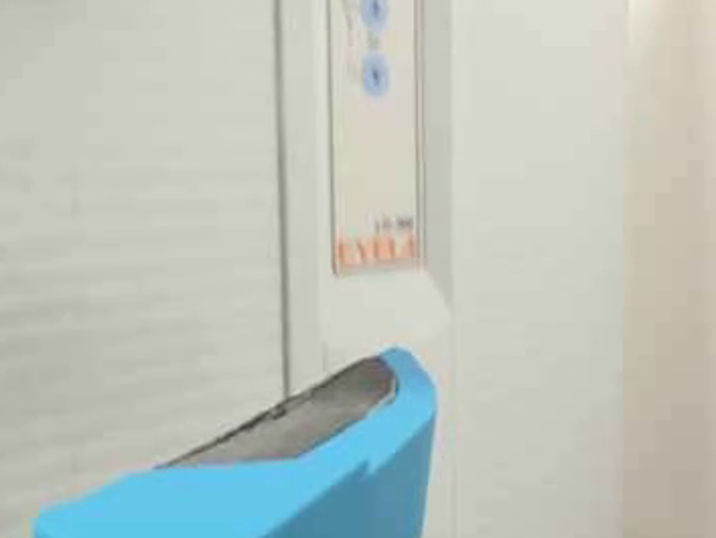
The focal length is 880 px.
[request] Depth estimate for the point at (506, 400), please. Answer in centimetres. Digits only.
[reply] 22.1
[request] Checking: how far is the point at (228, 47) from the point at (159, 181) in centimetres? Digits only.
[reply] 2.9
[request] Can you tell me which is farther away, the point at (388, 3) or the point at (520, 451)?
[reply] point at (520, 451)
[request] Let me know the depth of the point at (100, 366). Answer in centimetres. Digits only.
[reply] 15.0
[request] What's the depth of the point at (228, 47) in this frame in centimetres? Digits only.
[reply] 16.1
